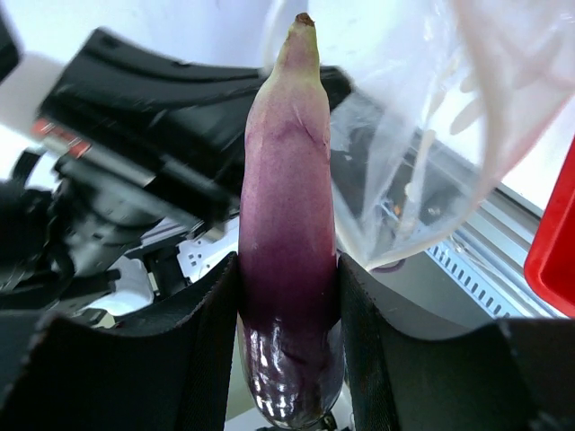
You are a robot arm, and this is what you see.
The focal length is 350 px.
Q: I want to know how far the purple eggplant near x=285, y=179 is from the camera. Give it in centimeters.
A: 11.9
Q: How far apart are the purple eggplant near x=285, y=179 and point x=307, y=74 in real space, point to point? Give it in centimeters.
A: 3.8
Q: Range to point x=307, y=74? Give it in centimeters.
A: 12.3
Q: Give me the direct distance from point x=440, y=87 to point x=469, y=286. Give it in centimeters.
A: 23.5
Q: What's the z-distance of point x=405, y=70 from the camera? Give it in centimeters.
A: 38.5
Q: Identify the one closer to the camera: point x=266, y=99 or point x=440, y=87.
A: point x=266, y=99
Q: How far off is point x=471, y=244 from whoever took this picture? Give it in centimeters.
A: 38.8
